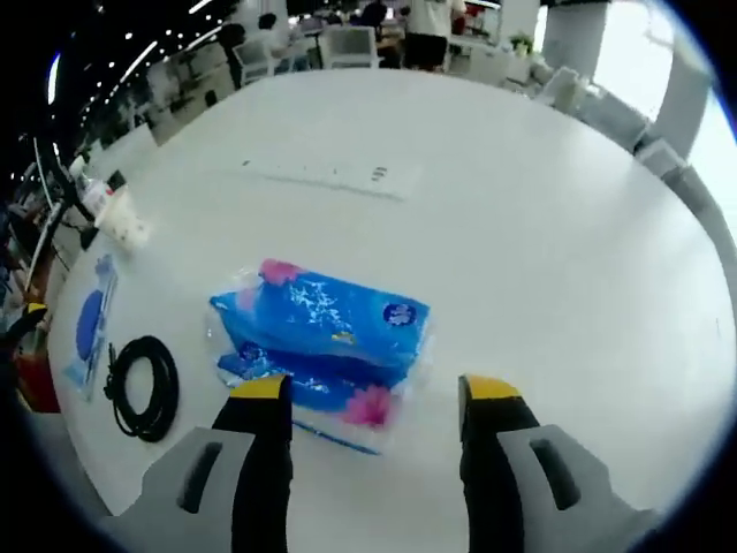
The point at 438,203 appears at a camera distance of 22.3 centimeters.
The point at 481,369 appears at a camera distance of 14.4 centimeters.
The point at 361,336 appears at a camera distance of 12.7 centimeters.
